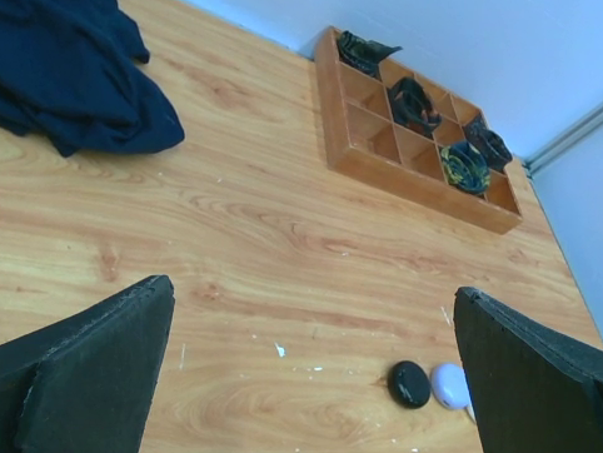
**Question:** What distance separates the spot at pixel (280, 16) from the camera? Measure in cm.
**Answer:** 73 cm.

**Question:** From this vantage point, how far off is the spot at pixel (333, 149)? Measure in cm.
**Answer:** 64 cm.

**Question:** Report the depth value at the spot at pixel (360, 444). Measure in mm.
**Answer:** 439 mm.

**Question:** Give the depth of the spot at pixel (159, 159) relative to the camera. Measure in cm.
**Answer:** 49 cm.

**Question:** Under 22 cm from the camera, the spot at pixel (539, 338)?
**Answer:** Yes.

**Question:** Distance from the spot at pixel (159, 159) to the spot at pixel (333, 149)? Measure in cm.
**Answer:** 24 cm.

